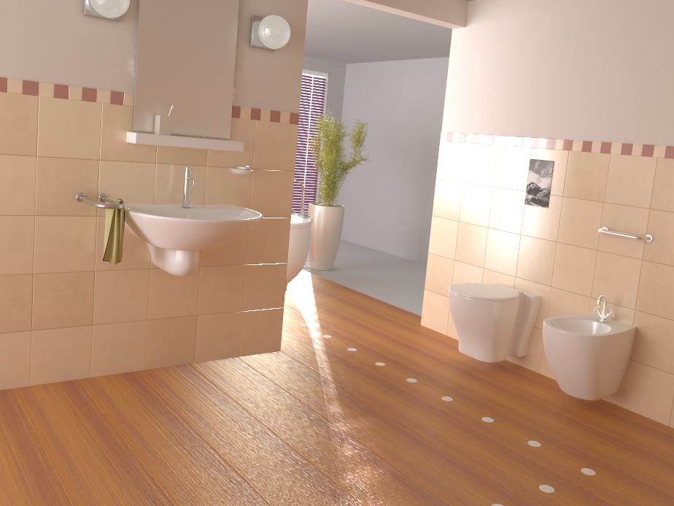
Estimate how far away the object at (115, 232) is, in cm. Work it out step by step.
Opposite edges: (115, 208), (112, 263)
Actual size ≈ 25.3 cm
Apparent size = √((115 - 112)² + (263 - 208)²) = 55 px
Focal length ≈ 650 px
Depth = focal length × actual size / apparent size = 650 × 25.3 / 55 = 299.0 cm
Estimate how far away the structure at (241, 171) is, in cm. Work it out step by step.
Opposite edges: (230, 169), (252, 169)
Actual size ≈ 12.1 cm
Apparent size = 252 - 230 = 22 px
Depth = focal length × actual size / apparent size = 650 × 12.1 / 22 = 357.5 cm
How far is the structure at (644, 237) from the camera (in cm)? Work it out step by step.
Opposite edges: (598, 229), (652, 239)
Actual size ≈ 28.7 cm
Apparent size = √((652 - 598)² + (239 - 229)²) = 55 px
Depth = focal length × actual size / apparent size = 650 × 28.7 / 55 = 339.2 cm
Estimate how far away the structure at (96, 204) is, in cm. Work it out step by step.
Opposite edges: (76, 195), (122, 208)
Actual size ≈ 21.6 cm
Apparent size = √((122 - 76)² + (208 - 195)²) = 48 px
Depth = focal length × actual size / apparent size = 650 × 21.6 / 48 = 292.5 cm
